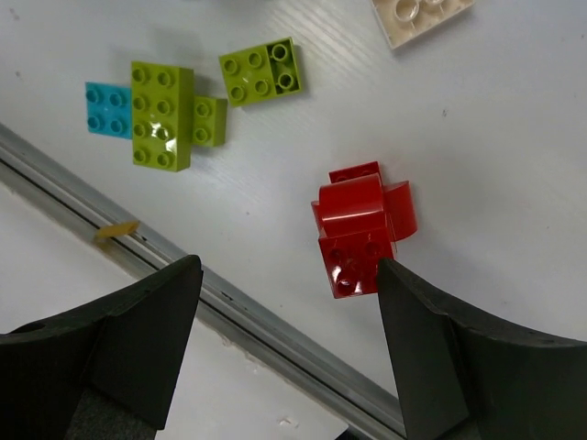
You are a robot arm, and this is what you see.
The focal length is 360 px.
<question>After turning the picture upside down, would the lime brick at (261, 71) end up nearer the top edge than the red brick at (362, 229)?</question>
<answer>No</answer>
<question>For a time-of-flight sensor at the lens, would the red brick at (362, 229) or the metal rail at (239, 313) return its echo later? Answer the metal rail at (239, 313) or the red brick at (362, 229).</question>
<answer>The metal rail</answer>
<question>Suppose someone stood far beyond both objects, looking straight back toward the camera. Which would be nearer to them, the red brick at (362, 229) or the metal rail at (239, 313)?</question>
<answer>The metal rail</answer>
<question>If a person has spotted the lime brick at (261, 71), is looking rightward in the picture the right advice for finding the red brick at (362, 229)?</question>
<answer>Yes</answer>
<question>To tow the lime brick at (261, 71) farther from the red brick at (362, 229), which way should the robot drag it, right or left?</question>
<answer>Left</answer>
